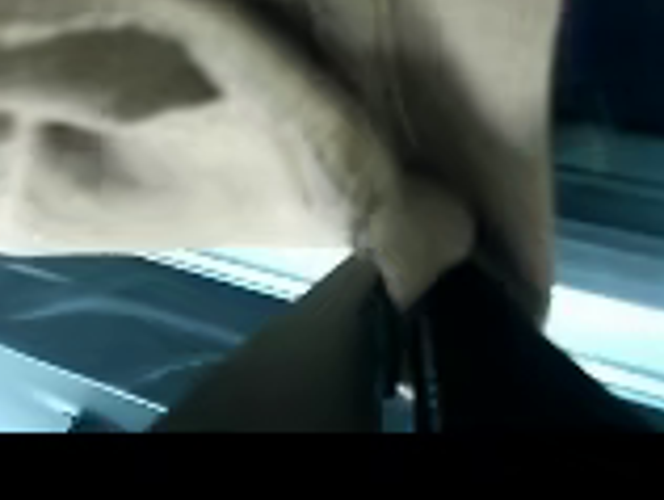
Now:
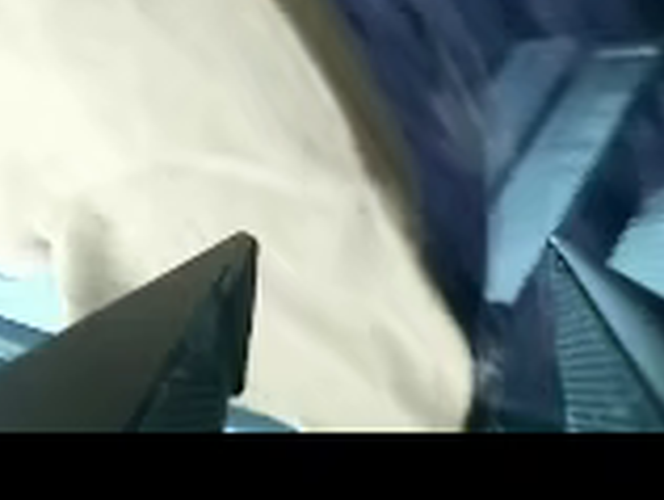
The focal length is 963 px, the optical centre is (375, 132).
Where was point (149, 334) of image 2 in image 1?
on the gripper
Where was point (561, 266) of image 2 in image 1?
on the gripper
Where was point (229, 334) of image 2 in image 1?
on the gripper
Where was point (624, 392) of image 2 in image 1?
on the gripper
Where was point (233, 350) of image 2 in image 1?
on the gripper
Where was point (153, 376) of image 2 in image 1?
on the gripper
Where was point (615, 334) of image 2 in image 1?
on the gripper
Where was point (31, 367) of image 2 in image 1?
on the gripper
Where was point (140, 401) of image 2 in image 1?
on the gripper
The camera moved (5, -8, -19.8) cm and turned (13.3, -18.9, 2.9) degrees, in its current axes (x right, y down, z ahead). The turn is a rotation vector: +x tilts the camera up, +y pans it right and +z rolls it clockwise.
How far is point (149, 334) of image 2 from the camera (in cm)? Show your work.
In image 1: it moves with the camera, so can't triangulate
Depth by eye ~ 14.3 cm
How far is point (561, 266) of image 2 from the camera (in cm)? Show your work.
In image 1: it moves with the camera, so can't triangulate
Depth by eye ~ 18.3 cm
